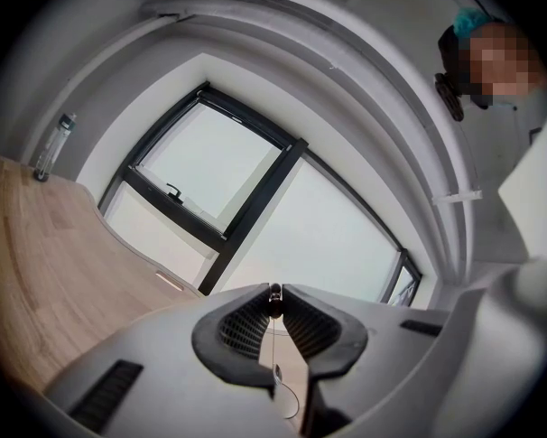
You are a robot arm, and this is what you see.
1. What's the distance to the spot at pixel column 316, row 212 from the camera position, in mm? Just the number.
1010
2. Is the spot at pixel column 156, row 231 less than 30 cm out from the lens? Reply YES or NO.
NO
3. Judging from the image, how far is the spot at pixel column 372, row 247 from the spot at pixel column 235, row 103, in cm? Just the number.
175.2
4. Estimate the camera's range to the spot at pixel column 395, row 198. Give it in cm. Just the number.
81.2
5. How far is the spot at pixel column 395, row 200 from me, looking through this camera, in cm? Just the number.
83.2
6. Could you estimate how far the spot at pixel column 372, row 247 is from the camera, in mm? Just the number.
1157
